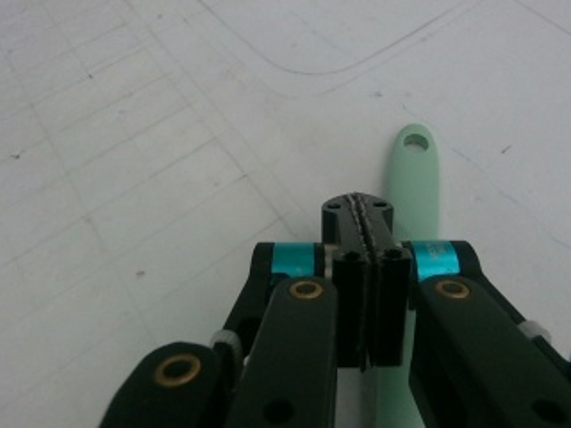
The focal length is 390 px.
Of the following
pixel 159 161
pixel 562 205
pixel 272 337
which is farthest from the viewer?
pixel 159 161

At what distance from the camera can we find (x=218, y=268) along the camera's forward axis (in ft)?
0.361

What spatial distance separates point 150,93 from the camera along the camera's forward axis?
14.4 centimetres

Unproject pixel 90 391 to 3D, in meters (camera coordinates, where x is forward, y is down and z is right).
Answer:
(0.099, 0.044, -0.048)

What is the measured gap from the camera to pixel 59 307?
0.363 feet

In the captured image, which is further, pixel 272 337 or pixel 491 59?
pixel 491 59

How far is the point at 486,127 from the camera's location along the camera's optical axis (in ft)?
0.400

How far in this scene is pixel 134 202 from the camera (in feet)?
0.405

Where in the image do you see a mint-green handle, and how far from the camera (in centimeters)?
[416, 168], 11.5 centimeters

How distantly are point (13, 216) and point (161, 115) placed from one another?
0.056 metres

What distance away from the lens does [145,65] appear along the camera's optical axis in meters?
0.152

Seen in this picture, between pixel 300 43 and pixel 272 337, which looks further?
pixel 300 43

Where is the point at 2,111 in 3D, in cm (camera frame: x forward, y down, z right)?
(14.8, -3.7, -10.3)

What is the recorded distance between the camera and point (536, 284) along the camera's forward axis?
9.9 centimetres

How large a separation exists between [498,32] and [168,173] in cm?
13.1

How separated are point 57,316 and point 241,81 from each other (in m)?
0.095

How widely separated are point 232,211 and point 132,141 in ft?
0.151

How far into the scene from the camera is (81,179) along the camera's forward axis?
13.0 centimetres
